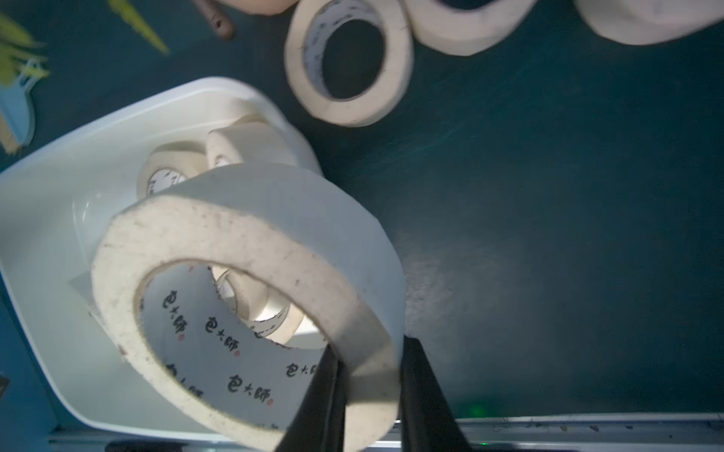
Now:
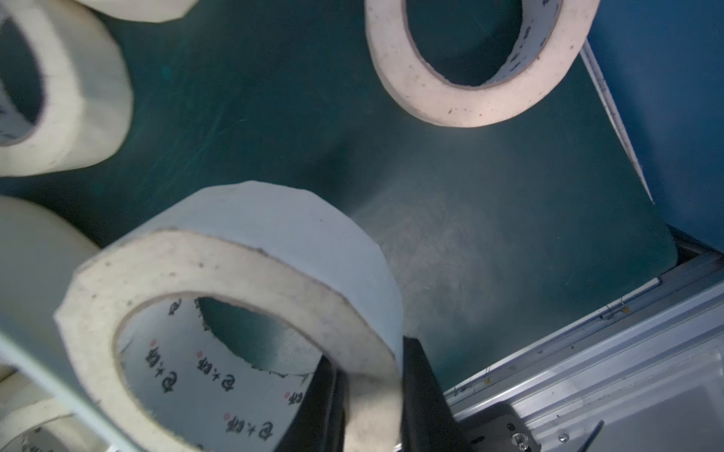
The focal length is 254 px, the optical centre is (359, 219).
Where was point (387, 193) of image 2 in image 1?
[558, 232]
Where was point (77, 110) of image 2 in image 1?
[386, 94]
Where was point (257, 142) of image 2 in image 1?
[474, 156]
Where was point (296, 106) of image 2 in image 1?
[518, 142]
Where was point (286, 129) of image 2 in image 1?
[501, 155]
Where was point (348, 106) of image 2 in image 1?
[559, 157]
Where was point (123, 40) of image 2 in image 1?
[418, 57]
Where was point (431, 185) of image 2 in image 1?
[598, 241]
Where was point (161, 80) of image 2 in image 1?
[429, 90]
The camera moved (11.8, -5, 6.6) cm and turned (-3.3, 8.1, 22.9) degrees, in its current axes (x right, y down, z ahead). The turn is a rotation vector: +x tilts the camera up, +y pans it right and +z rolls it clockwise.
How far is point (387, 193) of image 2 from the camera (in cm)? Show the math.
In image 1: (558, 232)
Lens distortion: small
With the camera's turn undone = (558, 232) rotated by (3.3, -8.1, -22.9) degrees = (495, 152)
Shift in x = 495 - 387 = 108 px
Pixels from centre = 495 - 359 = 136 px
Depth = (focal length · move right - pixels from centre · move ahead) / shift = (254 · 11.8 - 136 · 6.6) / 108 = (2997.2 - 897.6) / 108 = 2099.6 / 108 = 19.4 cm
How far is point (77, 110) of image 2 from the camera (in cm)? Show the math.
In image 1: (386, 94)
Lens distortion: small, but non-square pixels can throw off triangulation
Estimated depth ≈ 15.1 cm
